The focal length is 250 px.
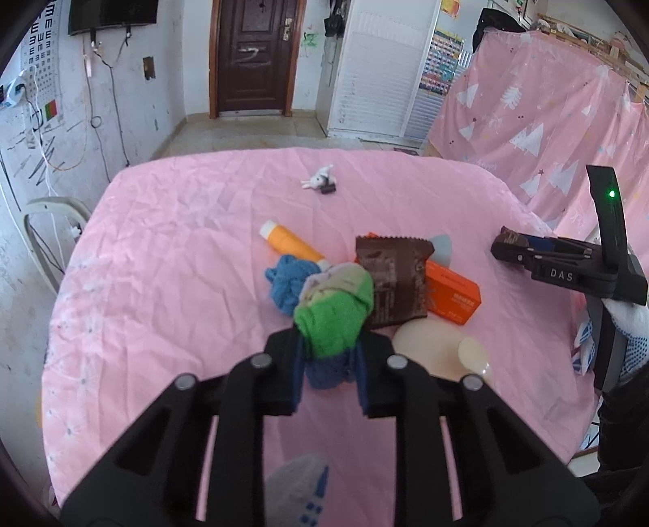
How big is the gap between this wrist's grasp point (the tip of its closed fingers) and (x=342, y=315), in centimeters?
3.5

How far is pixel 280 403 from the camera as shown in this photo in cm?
6.5

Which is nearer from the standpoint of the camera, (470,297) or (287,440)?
(287,440)

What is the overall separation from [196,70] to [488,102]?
8.417ft

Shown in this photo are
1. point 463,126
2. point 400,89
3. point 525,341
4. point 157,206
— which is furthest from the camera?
point 400,89

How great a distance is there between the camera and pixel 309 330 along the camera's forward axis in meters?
0.098

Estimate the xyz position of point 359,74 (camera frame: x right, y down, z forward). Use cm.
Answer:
(26.3, -152.4, 168.2)

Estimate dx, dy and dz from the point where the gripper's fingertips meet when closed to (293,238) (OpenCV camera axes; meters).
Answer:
(-0.023, -0.046, 0.033)

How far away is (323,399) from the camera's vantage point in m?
0.112

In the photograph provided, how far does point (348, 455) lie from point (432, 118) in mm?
2715

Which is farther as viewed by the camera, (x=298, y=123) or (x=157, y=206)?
(x=298, y=123)

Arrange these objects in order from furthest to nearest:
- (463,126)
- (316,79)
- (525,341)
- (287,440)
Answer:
(316,79)
(463,126)
(525,341)
(287,440)

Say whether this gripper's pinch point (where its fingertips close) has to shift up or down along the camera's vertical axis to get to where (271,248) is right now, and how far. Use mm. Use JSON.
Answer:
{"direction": "up", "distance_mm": 40}

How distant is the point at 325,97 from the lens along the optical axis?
203.2cm

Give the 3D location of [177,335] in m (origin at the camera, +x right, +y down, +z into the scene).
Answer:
(-0.086, 0.045, 0.118)

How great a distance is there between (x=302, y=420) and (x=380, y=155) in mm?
302

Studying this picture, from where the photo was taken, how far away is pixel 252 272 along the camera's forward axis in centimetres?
15.8

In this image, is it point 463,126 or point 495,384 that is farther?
point 463,126

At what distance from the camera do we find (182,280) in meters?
0.143

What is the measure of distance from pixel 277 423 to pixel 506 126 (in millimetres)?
1690

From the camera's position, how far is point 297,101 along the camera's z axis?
2318 mm

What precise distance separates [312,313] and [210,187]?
173mm

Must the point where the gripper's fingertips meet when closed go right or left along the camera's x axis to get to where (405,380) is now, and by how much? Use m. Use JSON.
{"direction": "right", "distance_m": 0.024}

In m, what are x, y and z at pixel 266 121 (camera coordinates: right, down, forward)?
(-0.616, -1.342, 2.191)

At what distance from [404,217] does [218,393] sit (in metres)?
0.210

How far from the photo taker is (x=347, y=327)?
98 mm

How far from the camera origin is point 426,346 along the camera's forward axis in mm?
133
